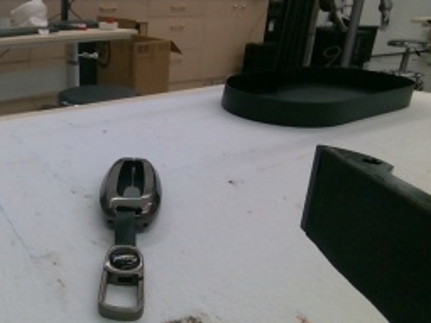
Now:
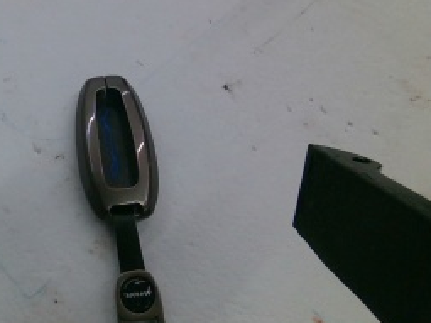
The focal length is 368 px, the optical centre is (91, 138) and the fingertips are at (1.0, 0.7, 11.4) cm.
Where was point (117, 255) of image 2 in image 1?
[114, 243]
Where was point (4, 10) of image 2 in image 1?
[75, 136]
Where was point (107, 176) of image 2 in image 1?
[118, 192]
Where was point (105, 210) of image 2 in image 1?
[111, 209]
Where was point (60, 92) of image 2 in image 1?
[100, 170]
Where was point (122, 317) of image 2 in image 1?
[107, 273]
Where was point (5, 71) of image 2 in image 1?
[65, 158]
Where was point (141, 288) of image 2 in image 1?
[128, 256]
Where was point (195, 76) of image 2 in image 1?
[206, 174]
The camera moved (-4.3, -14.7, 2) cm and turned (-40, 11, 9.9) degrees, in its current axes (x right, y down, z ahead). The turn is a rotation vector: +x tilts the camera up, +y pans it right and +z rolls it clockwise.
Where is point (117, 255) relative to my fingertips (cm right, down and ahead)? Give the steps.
Same point in image 1: (114, 243)
Lens distortion: small
With the camera's turn undone = (114, 243) rotated by (40, -11, -9.9) degrees = (34, -25)
Disparity in y = -25 - 255 = -280 px
Pixels from centre = -25 - 138 = -163 px
Depth = (focal length × move down - pixels from centre × move ahead) / disparity = (368 × (-14.7) - (-163) × 2) / (-280) = (-5409.6 - (-326)) / (-280) = -5083.6 / (-280) = 18.2 cm
Right of the camera = (x - centre x) × depth / focal length = (117 - 91) × 18.2 / 368 = 1.3 cm
Down from the camera = (y - centre y) × depth / focal length = (255 - 138) × 18.2 / 368 = 5.8 cm
Offset = (right, down, depth) - fingertips = (1.3, 5.8, 18.2) - (1.0, 0.7, 11.4) = (0.3, 5.1, 6.8) cm
Would the fingertips close on that exact spot? no
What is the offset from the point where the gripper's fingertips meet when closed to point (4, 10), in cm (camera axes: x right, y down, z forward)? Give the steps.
Same point in image 1: (75, 136)
Lens distortion: small
With the camera's turn undone = (75, 136) rotated by (40, -11, -9.9) degrees = (-46, -167)
Disparity in y = -167 - 10 = -177 px
Pixels from centre = -167 - 138 = -305 px
Depth = (focal length × move down - pixels from centre × move ahead) / disparity = (368 × (-14.7) - (-305) × 2) / (-177) = (-5409.6 - (-610)) / (-177) = -4799.6 / (-177) = 27.1 cm
Right of the camera = (x - centre x) × depth / focal length = (4 - 91) × 27.1 / 368 = -6.4 cm
Down from the camera = (y - centre y) × depth / focal length = (10 - 138) × 27.1 / 368 = -9.4 cm
Offset = (right, down, depth) - fingertips = (-6.4, -9.4, 27.1) - (1.0, 0.7, 11.4) = (-7.4, -10.1, 15.7) cm
Would the fingertips close on that exact spot? no
